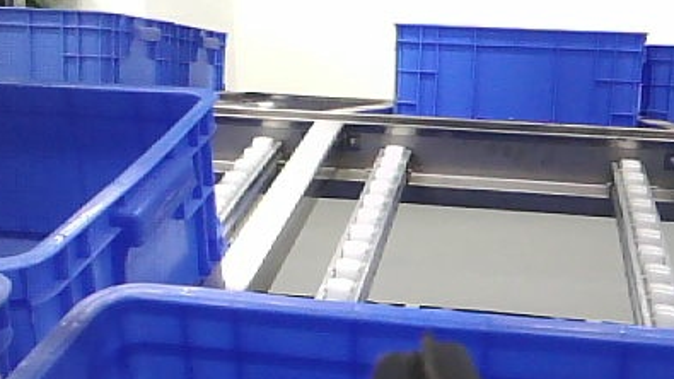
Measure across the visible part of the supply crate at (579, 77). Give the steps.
Actual size ~ 38.9 cm
Opposite edges: (398, 70), (640, 79)
Size in pixels = sqrt((640 - 398)**2 + (79 - 70)**2) = 242 px
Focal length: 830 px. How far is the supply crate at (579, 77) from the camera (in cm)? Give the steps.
Depth = focal length * actual size / size in pixels = 830 * 38.9 / 242 = 133.4 cm
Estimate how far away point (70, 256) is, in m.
0.507
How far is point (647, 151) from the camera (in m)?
1.023
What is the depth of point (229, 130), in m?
1.062
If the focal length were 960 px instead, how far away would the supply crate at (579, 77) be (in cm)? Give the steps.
Depth = focal length * actual size / size in pixels = 960 * 38.9 / 242 = 154.3 cm
